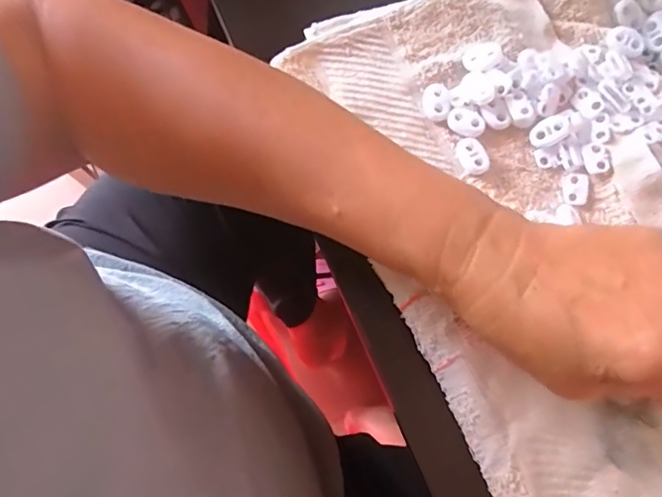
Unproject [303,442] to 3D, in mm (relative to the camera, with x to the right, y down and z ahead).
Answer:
(-20, 142, 359)

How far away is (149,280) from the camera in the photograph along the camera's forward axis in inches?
15.92

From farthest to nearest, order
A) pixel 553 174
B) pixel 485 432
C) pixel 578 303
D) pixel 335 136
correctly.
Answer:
pixel 553 174 → pixel 485 432 → pixel 335 136 → pixel 578 303

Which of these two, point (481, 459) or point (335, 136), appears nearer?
point (335, 136)

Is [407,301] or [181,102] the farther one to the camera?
[407,301]

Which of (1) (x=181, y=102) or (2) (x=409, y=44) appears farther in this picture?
(2) (x=409, y=44)

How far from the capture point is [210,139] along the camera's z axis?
0.769 ft

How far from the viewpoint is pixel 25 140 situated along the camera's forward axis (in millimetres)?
226

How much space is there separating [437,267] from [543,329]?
1.93 inches

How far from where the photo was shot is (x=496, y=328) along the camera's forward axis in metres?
0.207

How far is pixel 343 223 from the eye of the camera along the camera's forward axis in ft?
0.720

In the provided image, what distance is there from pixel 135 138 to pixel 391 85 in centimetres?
15.0

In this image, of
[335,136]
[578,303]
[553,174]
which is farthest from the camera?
[553,174]

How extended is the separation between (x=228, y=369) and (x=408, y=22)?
0.799ft

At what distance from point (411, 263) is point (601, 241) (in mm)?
81

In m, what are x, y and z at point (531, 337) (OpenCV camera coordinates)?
(0.082, 0.036, 0.199)

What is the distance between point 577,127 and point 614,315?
0.448 feet

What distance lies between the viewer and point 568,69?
289 millimetres

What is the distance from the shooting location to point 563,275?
19.9 centimetres

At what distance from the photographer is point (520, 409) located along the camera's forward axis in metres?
0.246

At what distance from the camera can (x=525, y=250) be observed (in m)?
0.206

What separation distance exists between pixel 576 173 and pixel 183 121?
0.706 ft

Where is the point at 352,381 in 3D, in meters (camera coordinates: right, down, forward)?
(0.041, 0.253, 0.931)
